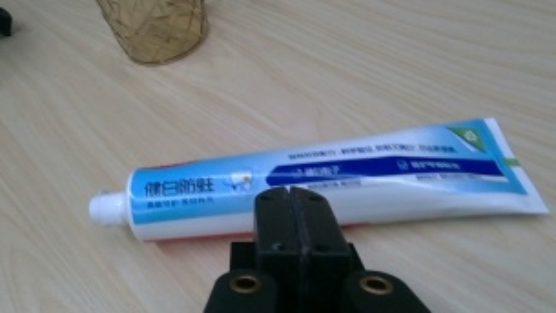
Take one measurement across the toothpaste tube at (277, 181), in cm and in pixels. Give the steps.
Real size ≈ 20.5 cm
Edges: (99, 194), (520, 165)
Apparent size = √((520 - 99)² + (194 - 165)²) = 422 px
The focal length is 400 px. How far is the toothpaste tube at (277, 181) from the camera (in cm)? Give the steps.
Depth = focal length · real size / apparent size = 400 · 20.5 / 422 = 19.4 cm
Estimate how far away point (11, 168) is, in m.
0.267
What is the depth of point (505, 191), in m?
0.174
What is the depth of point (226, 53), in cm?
29.3
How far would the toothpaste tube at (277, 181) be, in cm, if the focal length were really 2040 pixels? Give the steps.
Depth = focal length · real size / apparent size = 2040 · 20.5 / 422 = 99.1 cm
